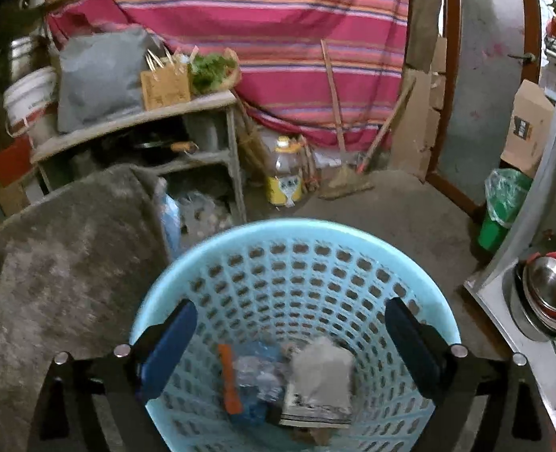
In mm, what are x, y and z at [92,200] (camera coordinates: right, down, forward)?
(-305, -43, 316)

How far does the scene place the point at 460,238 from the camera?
38.11 inches

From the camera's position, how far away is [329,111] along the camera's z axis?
3.829 feet

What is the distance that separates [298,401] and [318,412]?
30 millimetres

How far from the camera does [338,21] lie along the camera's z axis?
2.933 feet

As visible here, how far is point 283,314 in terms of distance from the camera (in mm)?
322

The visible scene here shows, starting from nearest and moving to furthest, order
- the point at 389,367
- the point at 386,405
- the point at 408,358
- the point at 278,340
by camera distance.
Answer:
the point at 408,358, the point at 386,405, the point at 389,367, the point at 278,340

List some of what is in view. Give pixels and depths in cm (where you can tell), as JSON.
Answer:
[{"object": "green bin", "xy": [502, 207]}, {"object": "broom", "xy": [345, 167], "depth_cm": 125.3}, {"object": "white face mask", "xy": [321, 371], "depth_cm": 26.0}, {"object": "light blue basket", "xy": [297, 231], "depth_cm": 25.0}, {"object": "yellow-labelled jug", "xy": [285, 175], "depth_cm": 103.9}]

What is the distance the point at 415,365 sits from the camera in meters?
0.070

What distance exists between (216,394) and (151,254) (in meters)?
0.180

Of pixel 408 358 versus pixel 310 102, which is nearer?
pixel 408 358

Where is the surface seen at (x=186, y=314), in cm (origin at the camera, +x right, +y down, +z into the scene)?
(-3.9, 3.7, 9.5)

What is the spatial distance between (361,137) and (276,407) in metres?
1.379

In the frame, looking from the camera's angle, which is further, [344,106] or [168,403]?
[344,106]

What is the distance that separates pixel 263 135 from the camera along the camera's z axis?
1.152 metres

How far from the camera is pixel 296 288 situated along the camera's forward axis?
294 millimetres

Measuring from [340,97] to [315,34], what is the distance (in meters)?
0.367

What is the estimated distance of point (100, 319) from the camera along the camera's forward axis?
15.9 centimetres
